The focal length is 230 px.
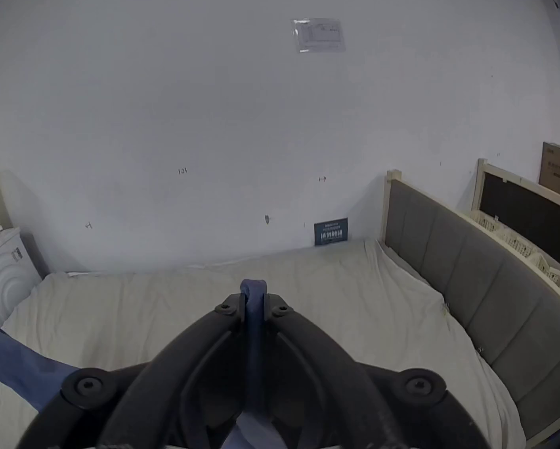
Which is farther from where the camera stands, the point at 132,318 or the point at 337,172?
the point at 337,172

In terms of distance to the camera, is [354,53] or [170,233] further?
[170,233]

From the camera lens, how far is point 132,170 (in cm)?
85.9

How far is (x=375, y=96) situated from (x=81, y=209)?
1.592m

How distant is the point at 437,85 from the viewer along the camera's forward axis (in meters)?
0.867

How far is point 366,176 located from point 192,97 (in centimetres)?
86.2

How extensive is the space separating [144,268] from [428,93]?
5.883 ft

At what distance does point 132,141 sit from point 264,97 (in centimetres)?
61.1

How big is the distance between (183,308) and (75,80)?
117.6cm

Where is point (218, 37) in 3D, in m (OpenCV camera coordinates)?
(-0.228, -0.751, 0.673)

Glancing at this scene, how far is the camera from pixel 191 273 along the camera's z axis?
98.0 cm

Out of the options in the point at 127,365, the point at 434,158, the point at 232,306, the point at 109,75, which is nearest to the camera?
the point at 232,306

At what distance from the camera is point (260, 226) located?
106.3 cm

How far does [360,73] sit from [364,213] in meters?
0.673

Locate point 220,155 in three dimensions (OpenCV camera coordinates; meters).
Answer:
(-0.248, -0.289, 0.897)

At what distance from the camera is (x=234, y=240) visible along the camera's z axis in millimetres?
1075

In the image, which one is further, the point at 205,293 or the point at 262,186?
the point at 262,186

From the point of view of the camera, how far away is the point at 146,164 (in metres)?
0.859

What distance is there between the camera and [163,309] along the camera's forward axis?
2.518 ft

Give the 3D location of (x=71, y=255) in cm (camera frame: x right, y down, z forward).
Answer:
(-128.9, 24.6, 99.8)

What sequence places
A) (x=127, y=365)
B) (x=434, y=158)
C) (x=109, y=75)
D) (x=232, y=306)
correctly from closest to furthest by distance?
(x=232, y=306), (x=127, y=365), (x=109, y=75), (x=434, y=158)

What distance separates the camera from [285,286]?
2.893 ft

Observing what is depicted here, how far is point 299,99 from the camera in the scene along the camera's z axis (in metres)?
0.839
